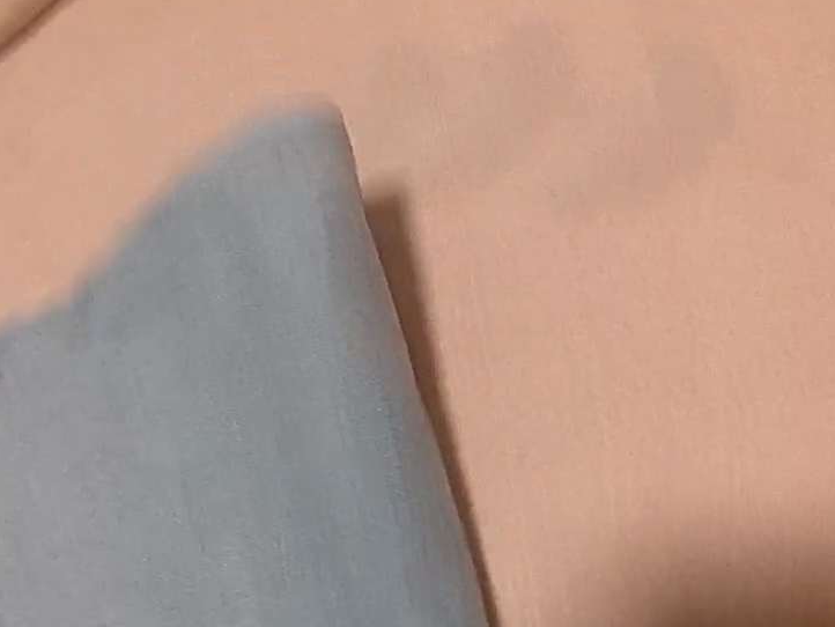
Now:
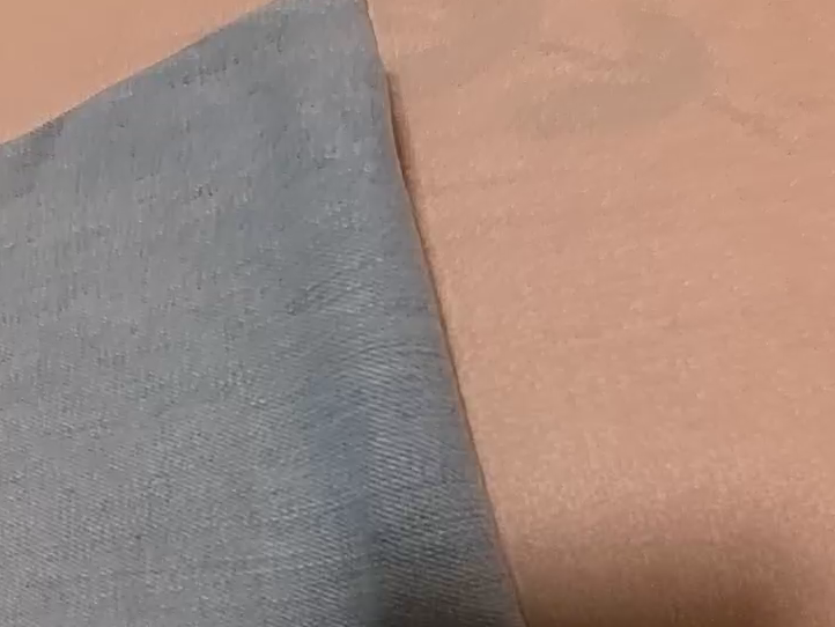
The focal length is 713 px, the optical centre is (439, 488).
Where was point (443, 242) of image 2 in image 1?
[463, 332]
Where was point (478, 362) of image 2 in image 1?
[489, 450]
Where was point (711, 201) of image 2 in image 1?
[726, 252]
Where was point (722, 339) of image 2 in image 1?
[726, 404]
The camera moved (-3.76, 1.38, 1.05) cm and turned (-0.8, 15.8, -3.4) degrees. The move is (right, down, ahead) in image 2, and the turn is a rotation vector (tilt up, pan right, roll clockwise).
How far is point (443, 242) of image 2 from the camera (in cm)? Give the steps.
Match in image 1: (463, 332)
Lens distortion: too large to triangulate
Depth: about 14.7 cm
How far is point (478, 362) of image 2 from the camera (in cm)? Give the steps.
Match in image 1: (489, 450)
Lens distortion: small
Corrected for the turn = (489, 450) rotated by (0.8, -15.8, 3.4) degrees = (293, 436)
Parallax in x = 293 - 478 = -185 px
Pixels from centre = 293 - 439 = -146 px
Depth = (focal length * move right - pixels from centre * move ahead) / parallax = (713 * (-3.76) - (-146) * 1.05) / (-185) = (-2680.88 - (-153.3)) / (-185) = -2527.58 / (-185) = 13.7 cm
